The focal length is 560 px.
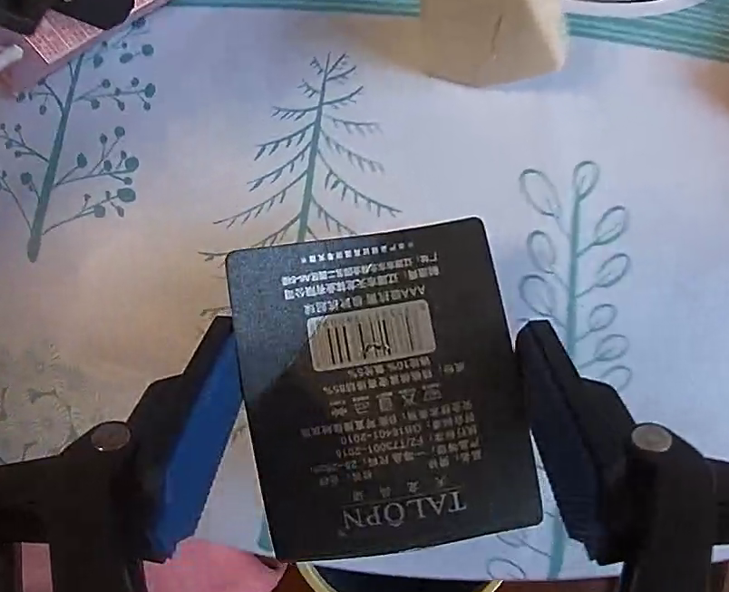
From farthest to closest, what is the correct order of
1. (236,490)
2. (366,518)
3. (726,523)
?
(236,490) → (366,518) → (726,523)

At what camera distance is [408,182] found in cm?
16.9

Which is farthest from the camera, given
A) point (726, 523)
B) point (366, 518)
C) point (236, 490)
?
point (236, 490)

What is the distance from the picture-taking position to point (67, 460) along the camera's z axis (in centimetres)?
8.2

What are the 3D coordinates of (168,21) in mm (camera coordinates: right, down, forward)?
(-76, -100, 183)

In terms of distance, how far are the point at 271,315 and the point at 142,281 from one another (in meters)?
0.07

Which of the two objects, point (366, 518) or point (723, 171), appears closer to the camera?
point (366, 518)

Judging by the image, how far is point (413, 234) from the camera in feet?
0.43

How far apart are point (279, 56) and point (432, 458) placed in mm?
138

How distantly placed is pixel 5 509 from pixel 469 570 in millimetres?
126

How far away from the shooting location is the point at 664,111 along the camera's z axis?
0.17 m

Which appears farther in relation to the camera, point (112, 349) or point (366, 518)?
point (112, 349)

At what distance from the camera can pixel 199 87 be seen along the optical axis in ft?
0.59

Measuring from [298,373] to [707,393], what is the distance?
126 millimetres

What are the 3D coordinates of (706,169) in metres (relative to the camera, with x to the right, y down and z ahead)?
(0.118, -0.038, 0.163)

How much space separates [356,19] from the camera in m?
0.18

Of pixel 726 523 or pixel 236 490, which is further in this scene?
pixel 236 490

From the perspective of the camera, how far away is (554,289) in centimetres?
16.2

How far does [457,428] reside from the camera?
126 millimetres

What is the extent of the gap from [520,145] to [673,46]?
78 mm

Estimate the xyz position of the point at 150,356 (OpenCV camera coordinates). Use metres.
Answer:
(-0.067, 0.021, 0.167)

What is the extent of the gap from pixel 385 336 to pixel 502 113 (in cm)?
8.9

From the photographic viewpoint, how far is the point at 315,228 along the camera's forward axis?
16.9 centimetres
